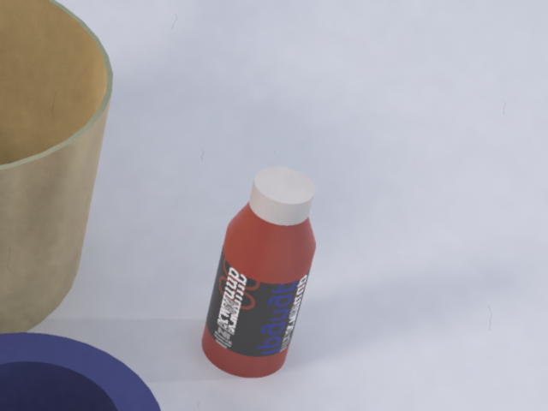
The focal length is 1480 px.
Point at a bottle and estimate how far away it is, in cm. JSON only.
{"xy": [261, 276], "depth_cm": 71.7}
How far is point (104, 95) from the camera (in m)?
0.74
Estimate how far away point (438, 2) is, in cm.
113.5
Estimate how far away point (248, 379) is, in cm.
75.5
